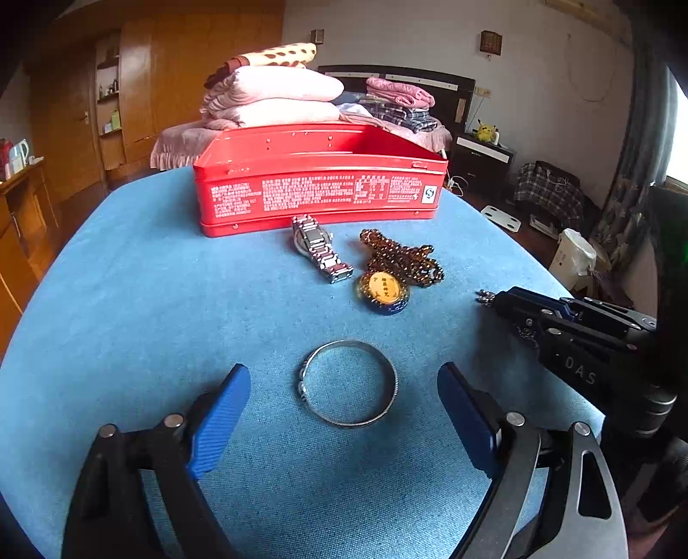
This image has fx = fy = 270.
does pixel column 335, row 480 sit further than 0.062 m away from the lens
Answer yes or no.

yes

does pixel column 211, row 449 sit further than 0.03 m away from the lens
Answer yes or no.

yes

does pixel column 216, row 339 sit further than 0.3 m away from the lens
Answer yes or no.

no

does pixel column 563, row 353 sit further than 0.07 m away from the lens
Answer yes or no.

yes

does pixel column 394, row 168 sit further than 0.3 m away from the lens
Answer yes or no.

no

